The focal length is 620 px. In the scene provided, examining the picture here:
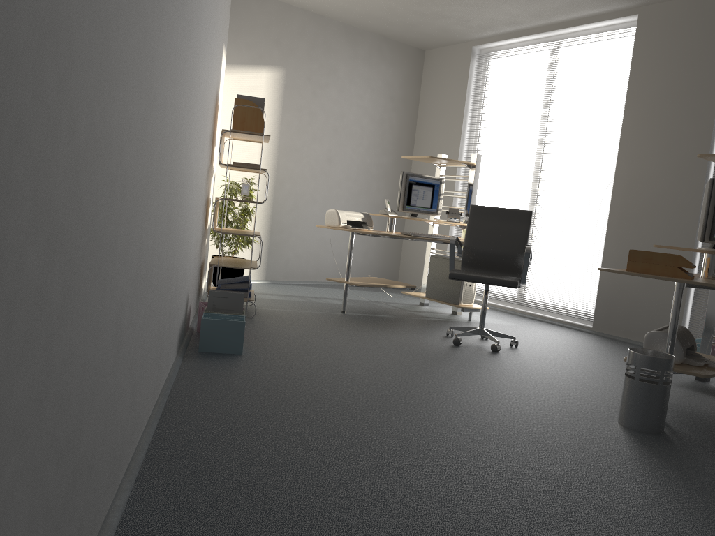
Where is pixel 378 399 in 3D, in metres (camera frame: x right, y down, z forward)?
(0.10, 0.63, 2.99)

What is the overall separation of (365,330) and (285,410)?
2.08 metres

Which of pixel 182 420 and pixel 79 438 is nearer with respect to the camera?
pixel 79 438

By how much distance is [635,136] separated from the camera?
5.55 metres

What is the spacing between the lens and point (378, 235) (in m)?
5.38

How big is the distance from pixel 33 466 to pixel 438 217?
18.5 ft

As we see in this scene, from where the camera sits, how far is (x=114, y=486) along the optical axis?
1.70 m

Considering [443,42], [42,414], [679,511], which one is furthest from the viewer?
[443,42]

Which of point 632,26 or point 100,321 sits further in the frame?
point 632,26

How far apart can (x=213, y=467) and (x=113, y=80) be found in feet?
4.28

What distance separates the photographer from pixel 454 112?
733 cm

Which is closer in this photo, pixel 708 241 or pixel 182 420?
pixel 182 420

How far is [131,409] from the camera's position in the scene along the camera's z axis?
1.87 metres

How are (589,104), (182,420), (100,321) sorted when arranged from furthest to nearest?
1. (589,104)
2. (182,420)
3. (100,321)

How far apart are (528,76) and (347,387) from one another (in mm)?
4765

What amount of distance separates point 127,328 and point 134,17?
2.58 ft

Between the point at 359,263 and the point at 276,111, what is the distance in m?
2.09

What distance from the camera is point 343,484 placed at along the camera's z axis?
2019 millimetres

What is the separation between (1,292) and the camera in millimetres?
749

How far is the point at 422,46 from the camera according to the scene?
7598 millimetres

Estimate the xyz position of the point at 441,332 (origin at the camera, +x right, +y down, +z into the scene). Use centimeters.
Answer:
(68, 52, 499)

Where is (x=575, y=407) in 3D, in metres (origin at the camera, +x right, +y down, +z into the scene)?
(1.14, 0.73, 3.22)

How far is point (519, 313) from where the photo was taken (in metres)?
6.47
